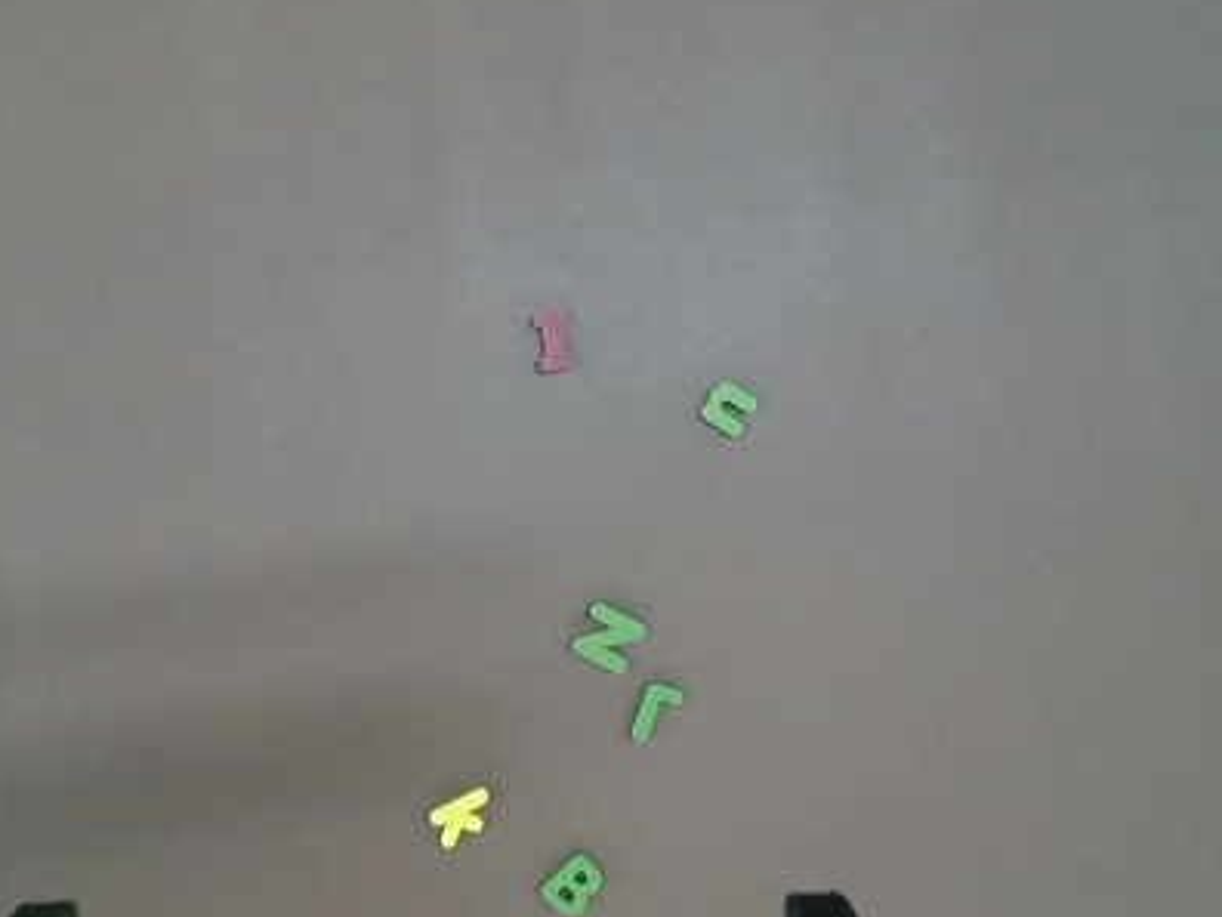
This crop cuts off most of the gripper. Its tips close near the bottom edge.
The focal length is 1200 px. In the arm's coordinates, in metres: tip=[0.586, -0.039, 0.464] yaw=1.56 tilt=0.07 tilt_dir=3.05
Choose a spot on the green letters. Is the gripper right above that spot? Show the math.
Green letters: at (606, 656)
Going straight down, the gripper lands at: (482, 563)
Offset right in the picture: about 0.058 m
Offset up in the picture: about -0.045 m
Picture right, in the arm's axes = (cos(yaw), sin(yaw)) = (cos(1.56), sin(1.56)) = (0.011, 1.000)
Picture up, in the arm's axes = (-sin(yaw), cos(yaw)) = (-1.000, 0.011)
Move = offset right * picture right + offset up * picture up = 0.058 * (0.011, 1.000) + (-0.045) * (-1.000, 0.011) = (0.046, 0.058) m
Target = tip + move = (0.586, -0.039) + (0.046, 0.058) = (0.632, 0.019) m
Length of the move = sqrt(0.046^2 + 0.058^2) = 0.074 m
Lined up (within 0.02 m)? 0.074 >= 0.02, so no
